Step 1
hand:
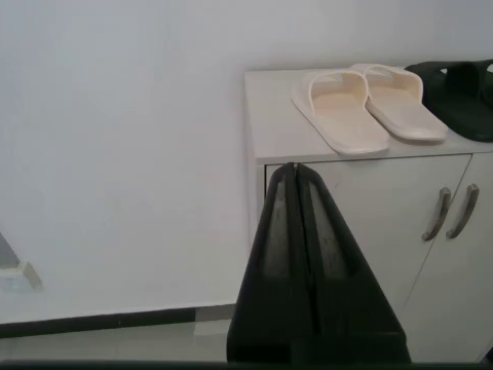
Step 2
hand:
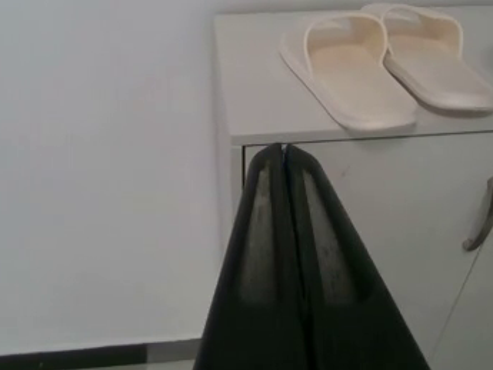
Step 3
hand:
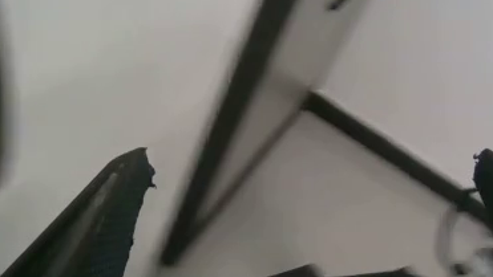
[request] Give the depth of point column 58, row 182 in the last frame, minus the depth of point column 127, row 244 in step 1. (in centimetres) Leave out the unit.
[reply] -36.6
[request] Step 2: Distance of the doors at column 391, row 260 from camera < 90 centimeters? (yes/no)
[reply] Yes.
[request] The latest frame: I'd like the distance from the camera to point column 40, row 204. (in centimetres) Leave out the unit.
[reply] 29.3
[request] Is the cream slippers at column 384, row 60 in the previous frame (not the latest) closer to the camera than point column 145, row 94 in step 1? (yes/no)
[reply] Yes.
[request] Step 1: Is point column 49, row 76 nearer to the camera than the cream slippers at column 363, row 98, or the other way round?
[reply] cream slippers at column 363, row 98
